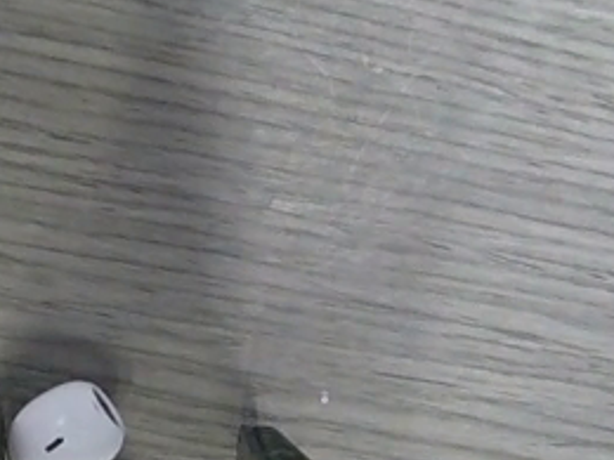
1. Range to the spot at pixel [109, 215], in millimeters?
It's roughly 133 mm from the lens.
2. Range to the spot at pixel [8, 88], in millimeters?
It's roughly 123 mm from the lens.
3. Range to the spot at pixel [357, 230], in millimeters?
It's roughly 142 mm from the lens.
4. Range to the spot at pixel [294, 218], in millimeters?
It's roughly 139 mm from the lens.
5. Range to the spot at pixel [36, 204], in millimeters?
It's roughly 129 mm from the lens.
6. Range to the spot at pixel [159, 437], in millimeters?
It's roughly 147 mm from the lens.
